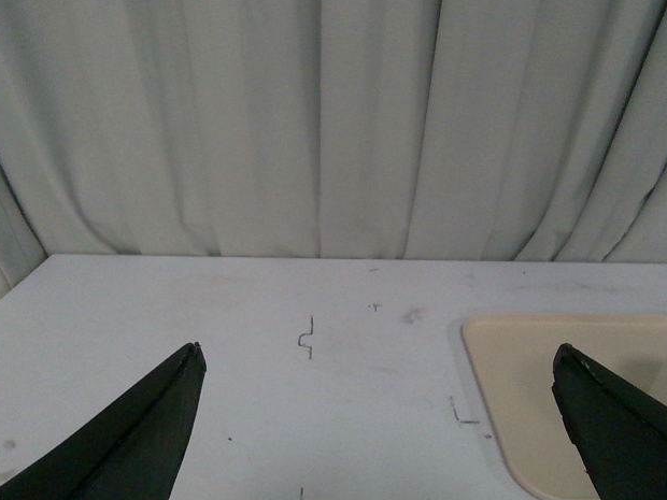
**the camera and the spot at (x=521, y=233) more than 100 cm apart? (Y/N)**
N

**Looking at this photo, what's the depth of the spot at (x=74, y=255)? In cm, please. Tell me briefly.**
The range from the camera to the spot at (x=74, y=255) is 63.5 cm.

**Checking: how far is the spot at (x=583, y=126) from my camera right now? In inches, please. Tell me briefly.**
The estimated depth of the spot at (x=583, y=126) from the camera is 18.9 in.

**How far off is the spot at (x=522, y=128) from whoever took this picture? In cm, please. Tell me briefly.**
In this image, the depth of the spot at (x=522, y=128) is roughly 49.3 cm.

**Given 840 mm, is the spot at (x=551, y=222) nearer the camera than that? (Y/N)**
Y

